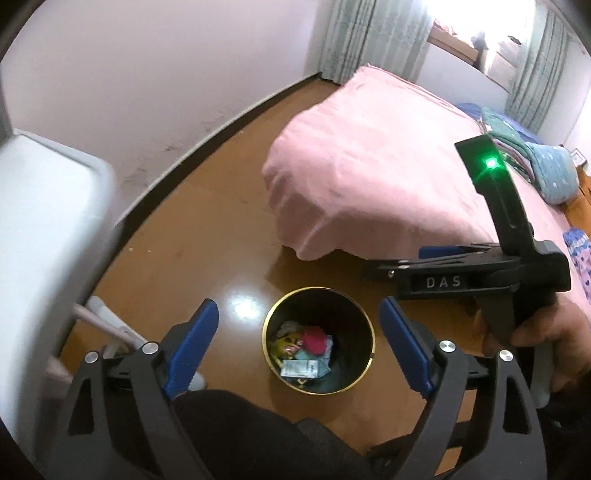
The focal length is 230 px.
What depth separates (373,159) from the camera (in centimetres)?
54.2

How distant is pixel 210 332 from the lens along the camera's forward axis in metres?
0.106

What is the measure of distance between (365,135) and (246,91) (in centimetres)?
90.7

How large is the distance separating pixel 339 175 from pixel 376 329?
518mm

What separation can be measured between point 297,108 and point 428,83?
1650 millimetres

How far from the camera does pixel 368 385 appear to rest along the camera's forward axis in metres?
0.590

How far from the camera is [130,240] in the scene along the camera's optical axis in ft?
2.461

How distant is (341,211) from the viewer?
48.7 centimetres

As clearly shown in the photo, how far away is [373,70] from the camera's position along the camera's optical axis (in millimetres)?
1408

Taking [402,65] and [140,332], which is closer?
[140,332]

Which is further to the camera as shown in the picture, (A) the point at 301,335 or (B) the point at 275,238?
(B) the point at 275,238

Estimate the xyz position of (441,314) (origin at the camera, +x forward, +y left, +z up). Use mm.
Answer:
(750, -578, -297)

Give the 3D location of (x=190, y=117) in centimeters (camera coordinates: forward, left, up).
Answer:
(82.7, 45.7, 53.0)

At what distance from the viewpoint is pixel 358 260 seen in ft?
2.778

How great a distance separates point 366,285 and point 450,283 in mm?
709

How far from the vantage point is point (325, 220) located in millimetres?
513

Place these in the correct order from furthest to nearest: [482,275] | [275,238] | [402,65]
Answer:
[402,65] > [275,238] > [482,275]

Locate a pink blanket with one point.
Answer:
(370, 171)
